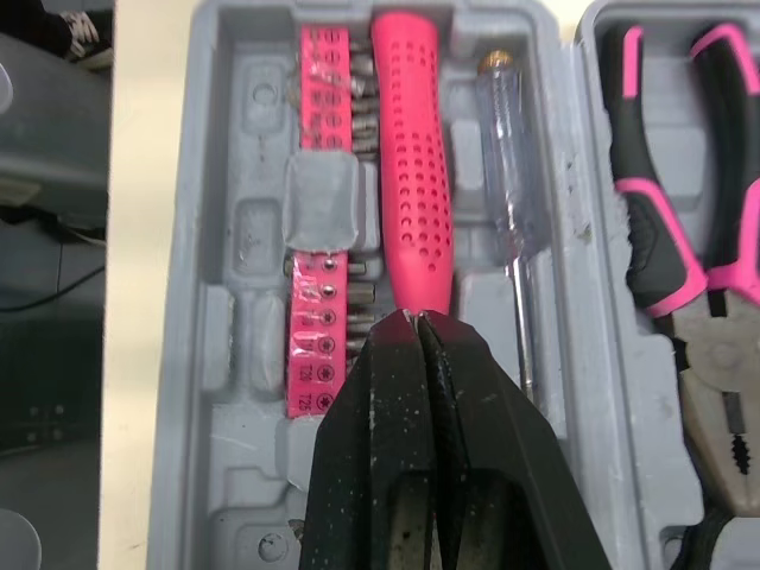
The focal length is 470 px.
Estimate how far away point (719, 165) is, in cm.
15.4
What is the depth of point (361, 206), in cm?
14.2
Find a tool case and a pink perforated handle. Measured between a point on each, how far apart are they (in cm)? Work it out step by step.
Tool case: pixel (233, 457), depth ≈ 13.1 cm
Pink perforated handle: pixel (418, 238), depth ≈ 13.6 cm
Difference in the image plane ≈ 8.1 cm
Depth difference = 13.6 - 13.1 = 0.5 cm
Distance = √(difference in the image plane² + depth difference²) = √(8.1² + 0.5²) = 8.1 cm
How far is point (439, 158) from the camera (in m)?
0.145
